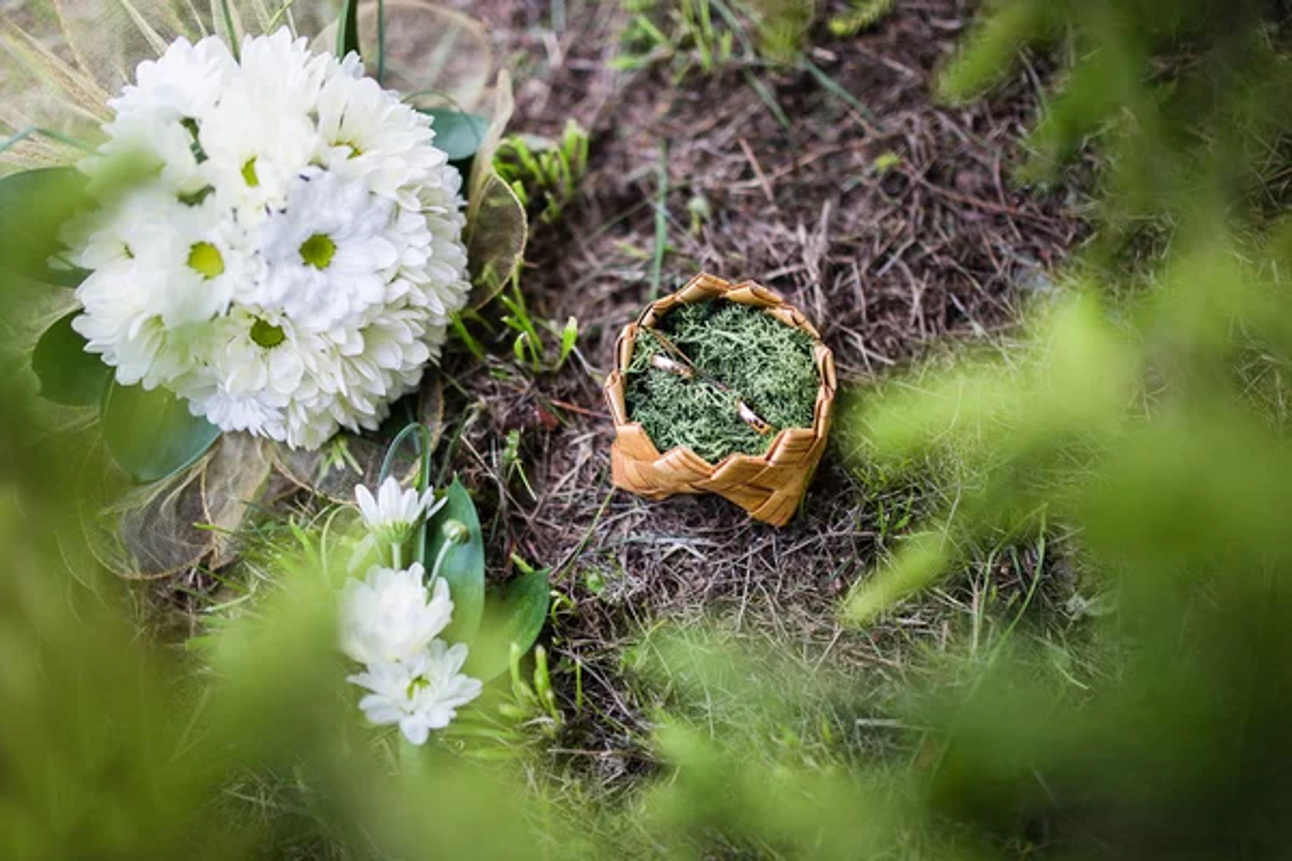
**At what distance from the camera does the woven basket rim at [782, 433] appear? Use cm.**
Roughly 64.8 centimeters.

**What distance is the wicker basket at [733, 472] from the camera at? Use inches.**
The depth is 25.6 inches.

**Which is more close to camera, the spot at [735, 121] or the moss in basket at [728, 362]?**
Should be the moss in basket at [728, 362].

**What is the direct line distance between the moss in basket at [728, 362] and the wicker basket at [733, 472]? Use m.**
About 0.068 meters.

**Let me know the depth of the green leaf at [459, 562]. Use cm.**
Maybe 69.0 centimeters.

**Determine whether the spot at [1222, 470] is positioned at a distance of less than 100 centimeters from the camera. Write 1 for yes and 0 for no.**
1

